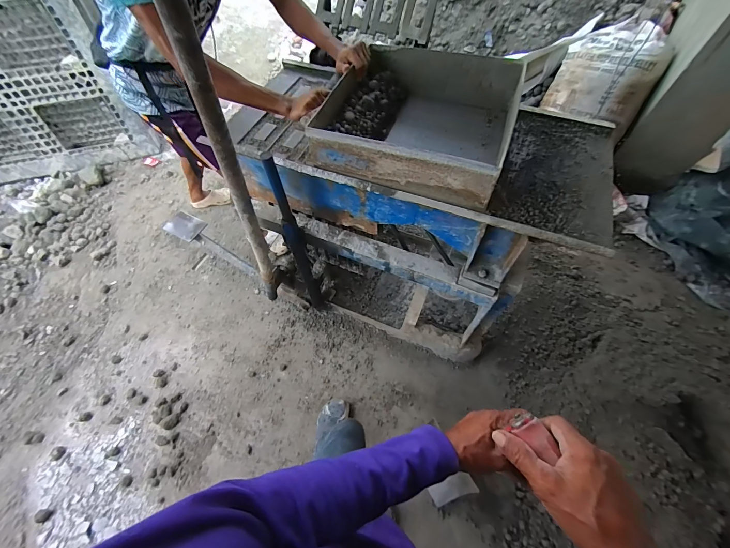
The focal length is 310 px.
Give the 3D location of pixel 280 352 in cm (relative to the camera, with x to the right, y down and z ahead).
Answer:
(-39.6, 36.7, 146.6)

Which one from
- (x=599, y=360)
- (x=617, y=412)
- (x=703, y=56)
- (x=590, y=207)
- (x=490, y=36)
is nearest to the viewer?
(x=590, y=207)

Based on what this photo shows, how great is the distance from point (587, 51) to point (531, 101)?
36.6 centimetres

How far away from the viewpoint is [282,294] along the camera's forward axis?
1.50 metres

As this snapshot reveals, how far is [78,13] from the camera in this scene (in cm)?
179.9

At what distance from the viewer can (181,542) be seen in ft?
0.76

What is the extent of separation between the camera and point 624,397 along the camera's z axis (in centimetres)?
107.8

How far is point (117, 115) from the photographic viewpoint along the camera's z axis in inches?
85.46

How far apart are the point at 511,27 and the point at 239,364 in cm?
271.2

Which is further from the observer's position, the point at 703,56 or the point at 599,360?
the point at 703,56

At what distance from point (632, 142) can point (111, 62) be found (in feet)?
8.27

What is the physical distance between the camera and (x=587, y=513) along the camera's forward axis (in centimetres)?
27.3

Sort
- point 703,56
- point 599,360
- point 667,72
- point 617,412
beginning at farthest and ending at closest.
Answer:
point 667,72, point 703,56, point 599,360, point 617,412

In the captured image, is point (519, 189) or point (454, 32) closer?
point (519, 189)

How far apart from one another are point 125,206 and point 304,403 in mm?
1783

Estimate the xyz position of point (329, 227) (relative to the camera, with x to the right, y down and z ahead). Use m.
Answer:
(-0.121, -0.159, 1.066)

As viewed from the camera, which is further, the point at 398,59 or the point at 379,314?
the point at 379,314

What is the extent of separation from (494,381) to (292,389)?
897 millimetres

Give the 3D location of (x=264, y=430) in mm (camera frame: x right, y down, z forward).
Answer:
(-415, 649, 1299)

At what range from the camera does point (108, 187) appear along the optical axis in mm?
2215

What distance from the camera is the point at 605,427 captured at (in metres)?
1.10

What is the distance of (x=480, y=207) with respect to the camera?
731 millimetres

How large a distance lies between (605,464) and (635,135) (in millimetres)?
2228
